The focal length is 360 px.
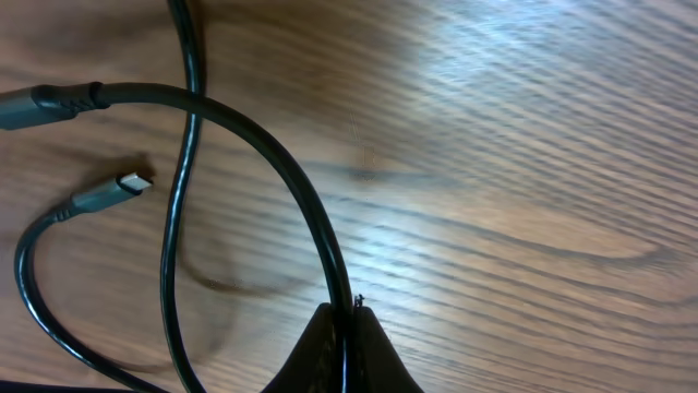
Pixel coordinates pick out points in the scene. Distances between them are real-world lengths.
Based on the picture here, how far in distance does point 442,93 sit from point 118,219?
0.428 feet

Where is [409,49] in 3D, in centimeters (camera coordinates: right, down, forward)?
(1.8, -4.4, 10.5)

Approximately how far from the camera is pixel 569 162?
0.379 ft

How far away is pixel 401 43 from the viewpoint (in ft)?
0.341

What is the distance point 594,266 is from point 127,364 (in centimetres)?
21.6

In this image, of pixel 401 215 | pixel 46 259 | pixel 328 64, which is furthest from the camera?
pixel 46 259

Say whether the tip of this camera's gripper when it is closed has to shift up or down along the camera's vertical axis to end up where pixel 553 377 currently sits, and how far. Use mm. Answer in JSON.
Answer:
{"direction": "down", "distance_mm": 47}

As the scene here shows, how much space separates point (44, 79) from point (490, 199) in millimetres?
156

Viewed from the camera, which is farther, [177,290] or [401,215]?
[177,290]

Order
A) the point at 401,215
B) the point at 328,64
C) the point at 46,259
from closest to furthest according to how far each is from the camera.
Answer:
the point at 328,64
the point at 401,215
the point at 46,259

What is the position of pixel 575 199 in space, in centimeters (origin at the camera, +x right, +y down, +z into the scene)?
(7.7, 0.1, 12.1)

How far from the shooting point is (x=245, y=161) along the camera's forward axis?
0.124 m

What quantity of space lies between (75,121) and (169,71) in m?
0.042

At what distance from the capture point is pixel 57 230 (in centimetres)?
14.3

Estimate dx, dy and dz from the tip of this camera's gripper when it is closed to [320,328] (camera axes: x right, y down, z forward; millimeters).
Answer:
(-6, -5, -19)

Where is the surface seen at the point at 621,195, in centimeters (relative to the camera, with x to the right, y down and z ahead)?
(9.2, 0.0, 11.9)

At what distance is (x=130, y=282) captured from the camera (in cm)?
15.2

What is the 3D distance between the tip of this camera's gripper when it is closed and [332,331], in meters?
0.020

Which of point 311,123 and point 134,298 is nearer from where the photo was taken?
point 311,123

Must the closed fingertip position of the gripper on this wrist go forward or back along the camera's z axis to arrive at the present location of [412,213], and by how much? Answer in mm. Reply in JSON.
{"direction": "forward", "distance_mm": 33}

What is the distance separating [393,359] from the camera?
64 millimetres

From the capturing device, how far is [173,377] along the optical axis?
17.7 centimetres

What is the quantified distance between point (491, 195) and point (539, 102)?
3.4cm

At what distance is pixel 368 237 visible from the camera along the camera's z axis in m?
0.134

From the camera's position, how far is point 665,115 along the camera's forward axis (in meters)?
0.107

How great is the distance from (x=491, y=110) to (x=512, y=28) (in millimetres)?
23

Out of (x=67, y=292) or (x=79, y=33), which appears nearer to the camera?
(x=79, y=33)
